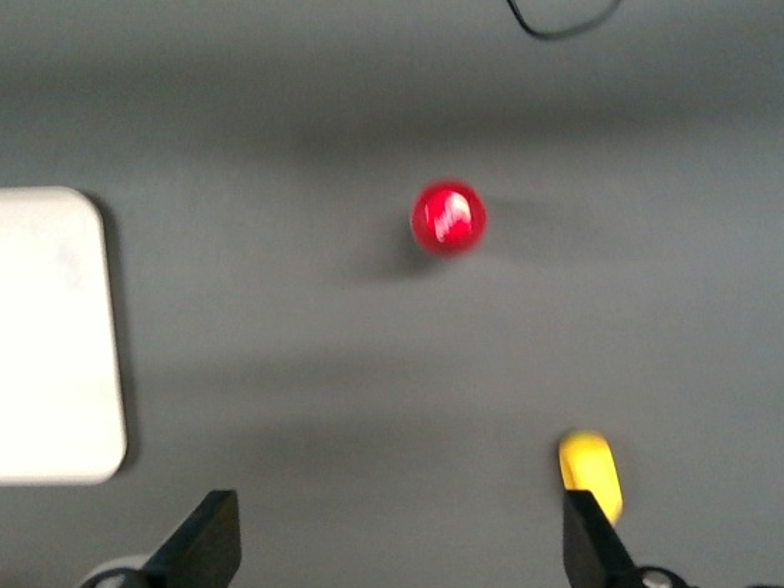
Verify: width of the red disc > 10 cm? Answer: no
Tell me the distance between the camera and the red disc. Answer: 30.8 cm
